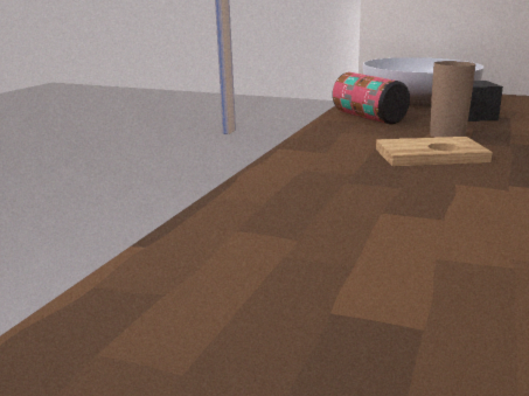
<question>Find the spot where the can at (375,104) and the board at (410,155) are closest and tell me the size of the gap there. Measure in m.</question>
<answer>0.124</answer>
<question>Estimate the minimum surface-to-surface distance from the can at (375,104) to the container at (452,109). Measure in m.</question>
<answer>0.066</answer>
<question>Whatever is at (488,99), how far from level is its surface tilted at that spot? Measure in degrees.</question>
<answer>90</answer>
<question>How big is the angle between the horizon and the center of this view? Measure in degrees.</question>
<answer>20</answer>
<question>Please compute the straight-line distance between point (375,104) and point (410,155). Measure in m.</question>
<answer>0.210</answer>
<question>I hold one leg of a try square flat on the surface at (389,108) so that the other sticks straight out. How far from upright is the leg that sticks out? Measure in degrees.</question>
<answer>90</answer>
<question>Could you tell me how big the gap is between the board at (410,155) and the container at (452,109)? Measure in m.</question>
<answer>0.034</answer>
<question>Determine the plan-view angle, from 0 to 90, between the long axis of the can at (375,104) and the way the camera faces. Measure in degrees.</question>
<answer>31</answer>
